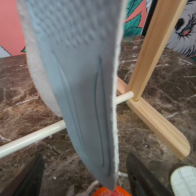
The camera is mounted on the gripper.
Operator: is the camera less than 32 inches away from the point at x=131, y=39
Write 1 for yes and 0 for no.
Robot: 1
Operator: Has the point at x=70, y=157 got more than 15 inches of space between it and the camera? Write 1 for yes and 0 for no.
Robot: 0
Operator: Which object has the greater depth, the point at x=27, y=145 or the point at x=195, y=50?
Robot: the point at x=195, y=50
Operator: how far between the point at x=163, y=83 and the point at x=25, y=129
I need it in inches.
Robot: 12.4 inches
Operator: So which is further, the point at x=163, y=83 or the point at x=90, y=193?
Robot: the point at x=163, y=83
Operator: what is distance between the point at x=131, y=39 and the point at x=90, y=193
I need it in inches.
Robot: 19.8 inches
Operator: distance camera the point at x=25, y=129
I need it in inches.
Robot: 7.1 inches
Operator: How far is the point at x=27, y=145 away from the point at x=70, y=157 (inches)?
Robot: 2.4 inches
